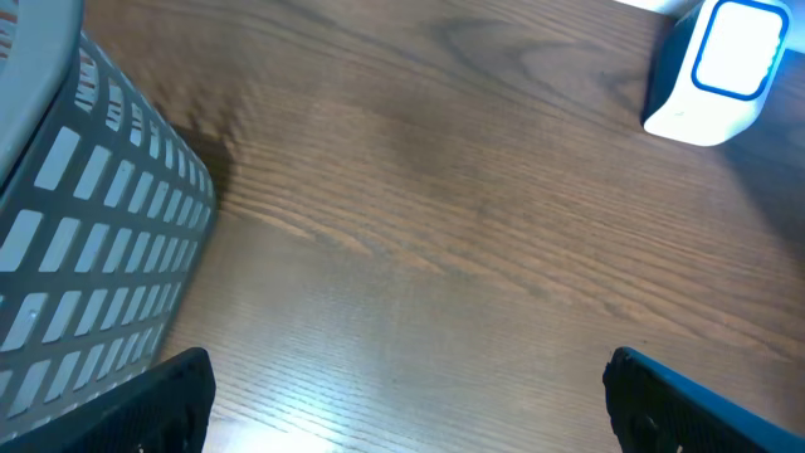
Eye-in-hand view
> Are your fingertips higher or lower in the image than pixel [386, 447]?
higher
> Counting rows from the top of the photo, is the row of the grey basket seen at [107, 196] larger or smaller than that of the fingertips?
smaller
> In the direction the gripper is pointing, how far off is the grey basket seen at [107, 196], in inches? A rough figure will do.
roughly 5 in
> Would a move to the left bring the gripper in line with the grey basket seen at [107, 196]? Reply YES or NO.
YES
